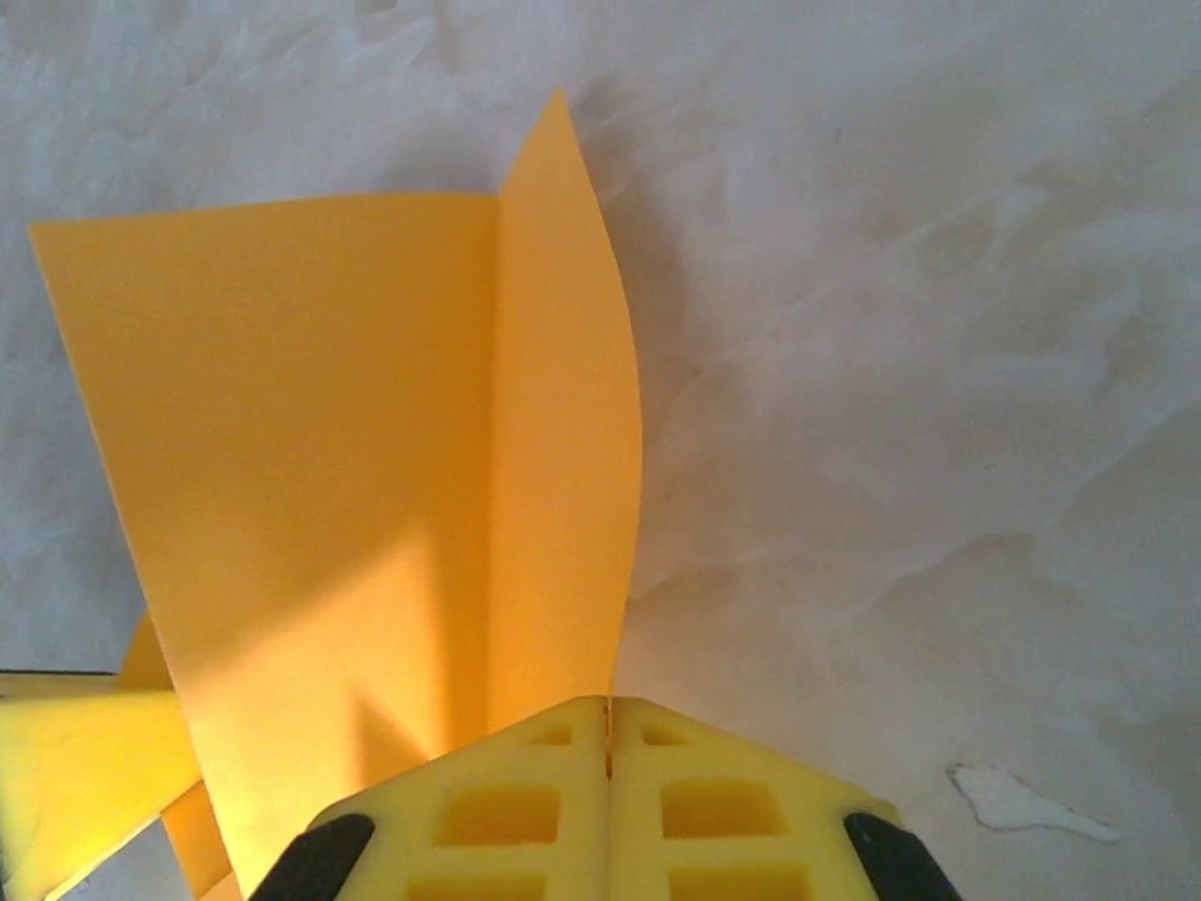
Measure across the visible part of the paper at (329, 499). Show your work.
Physical span ≈ 8.4 cm
Endpoints: (135, 559), (637, 405)
Span in the image = √((637 - 135)² + (559 - 405)²) = 525 px
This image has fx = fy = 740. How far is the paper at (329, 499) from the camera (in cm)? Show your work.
Distance from the camera = focal length · physical span / span in the image = 740 · 8.4 / 525 = 11.8 cm
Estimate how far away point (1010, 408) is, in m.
0.088
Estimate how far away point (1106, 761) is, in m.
0.080
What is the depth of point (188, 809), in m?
0.141
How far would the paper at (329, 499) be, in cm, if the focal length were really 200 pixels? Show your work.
Distance from the camera = focal length · physical span / span in the image = 200 · 8.4 / 525 = 3.2 cm
